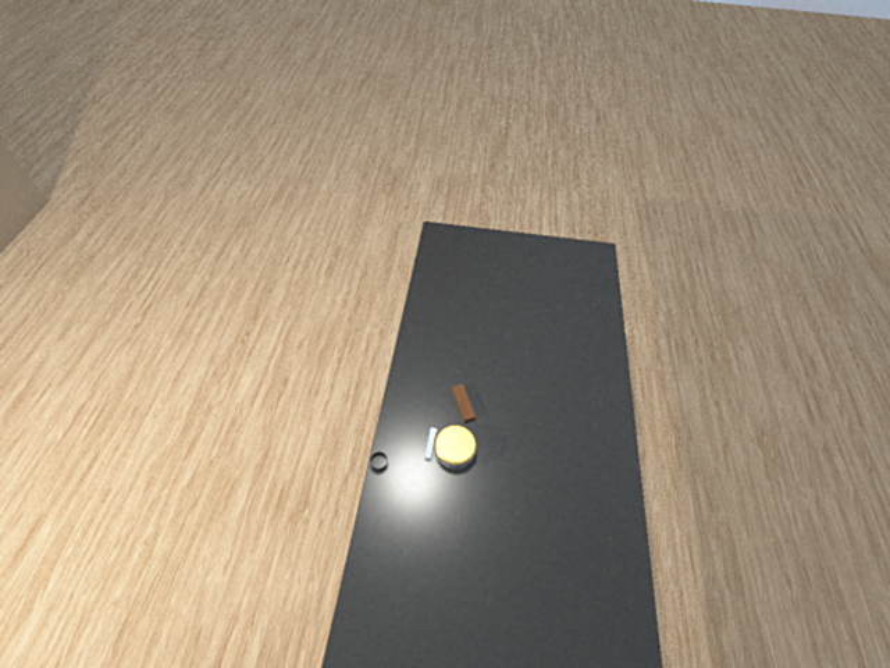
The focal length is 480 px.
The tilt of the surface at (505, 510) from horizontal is 0°.
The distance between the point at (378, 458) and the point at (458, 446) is 166 mm.
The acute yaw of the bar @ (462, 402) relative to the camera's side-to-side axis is 72°.
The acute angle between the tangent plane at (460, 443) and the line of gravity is 90°.
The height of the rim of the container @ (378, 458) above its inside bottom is 14 mm.
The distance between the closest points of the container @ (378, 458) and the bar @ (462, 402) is 182 mm.
